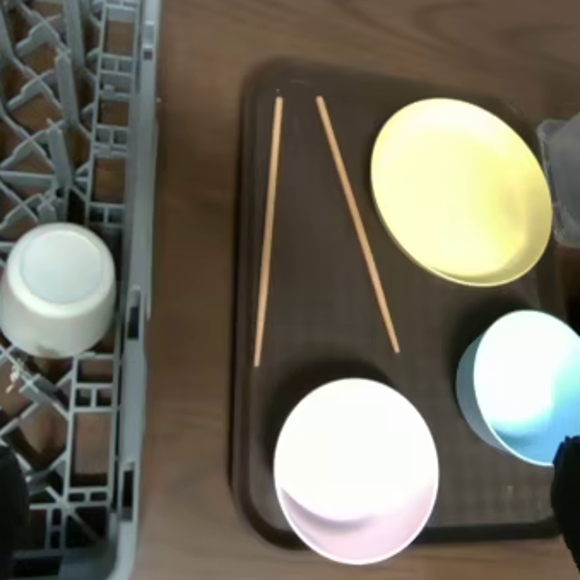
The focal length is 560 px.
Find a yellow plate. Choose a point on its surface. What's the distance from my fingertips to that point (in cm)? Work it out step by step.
Where the fingertips would meet: pixel (276, 472), depth ≈ 9.5 cm
Yellow plate: pixel (461, 195), depth ≈ 52.0 cm
Ahead = object depth − fingertip depth = 52.0 − 9.5 = 42.5 cm
Right of the fingertips ≈ 16.9 cm
Down from the fingertips ≈ -10.8 cm
Straight-line distance = √(ahead² + right² + down²) = √(42.5² + 16.9² + (-10.8)²) = 47.0 cm
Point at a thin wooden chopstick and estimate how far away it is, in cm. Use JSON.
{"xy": [320, 103], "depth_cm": 50.9}
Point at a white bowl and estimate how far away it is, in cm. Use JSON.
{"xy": [55, 296], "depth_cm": 30.4}
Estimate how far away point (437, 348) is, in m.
0.47
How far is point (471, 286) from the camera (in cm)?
49.6
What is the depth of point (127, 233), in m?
0.35
